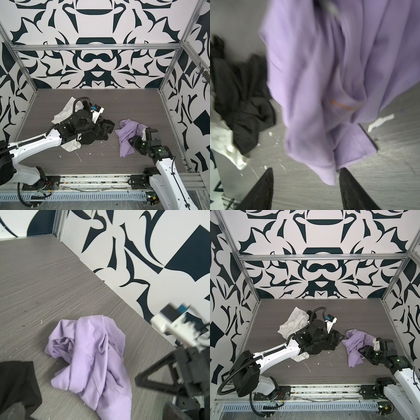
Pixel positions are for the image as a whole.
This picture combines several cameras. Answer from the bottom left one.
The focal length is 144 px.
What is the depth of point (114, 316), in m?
0.514
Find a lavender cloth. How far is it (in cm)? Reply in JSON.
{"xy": [92, 358], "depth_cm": 30.5}
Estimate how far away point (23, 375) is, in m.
0.275
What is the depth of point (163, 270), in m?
0.508
